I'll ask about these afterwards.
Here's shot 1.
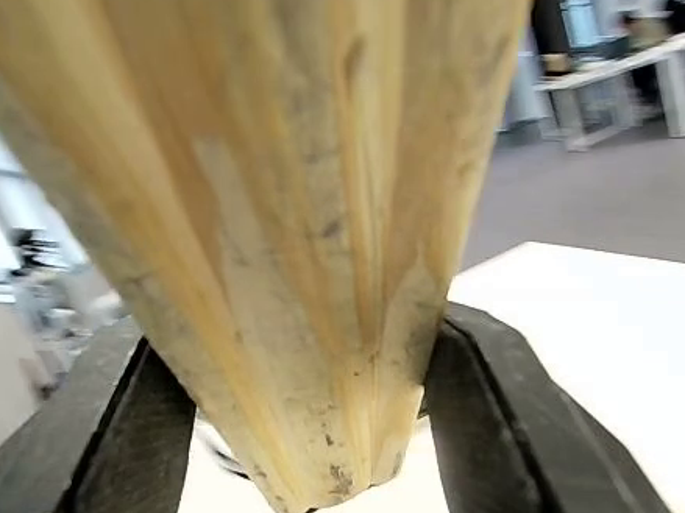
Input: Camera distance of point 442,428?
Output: Approx. 3.2 in.
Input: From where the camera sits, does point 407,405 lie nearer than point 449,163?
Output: Nope.
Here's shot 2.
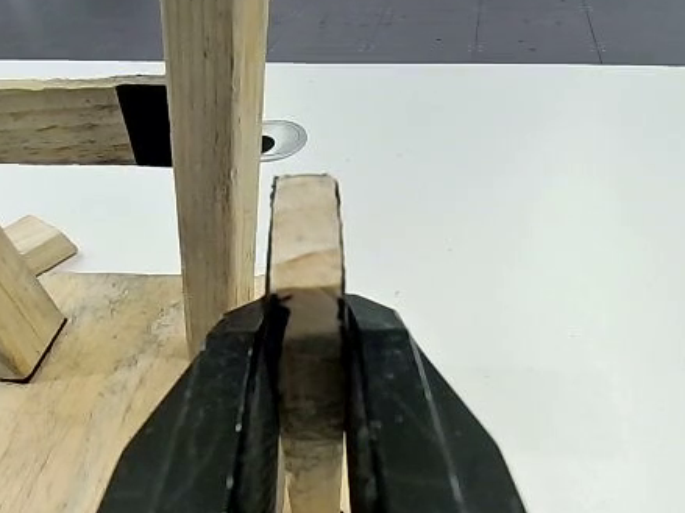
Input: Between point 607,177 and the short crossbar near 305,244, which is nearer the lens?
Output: The short crossbar near 305,244.
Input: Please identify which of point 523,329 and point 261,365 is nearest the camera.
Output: Point 261,365.
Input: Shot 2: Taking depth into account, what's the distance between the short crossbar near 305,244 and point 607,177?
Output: Approx. 11.3 in.
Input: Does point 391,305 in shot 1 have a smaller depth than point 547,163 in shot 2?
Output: Yep.
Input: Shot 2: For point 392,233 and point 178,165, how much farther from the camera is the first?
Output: Approx. 6.0 in.
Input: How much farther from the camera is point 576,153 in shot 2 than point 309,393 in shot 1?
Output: 10.1 in.
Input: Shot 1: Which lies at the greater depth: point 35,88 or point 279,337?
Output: Point 279,337.
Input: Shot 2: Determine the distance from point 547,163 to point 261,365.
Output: Approx. 11.9 in.
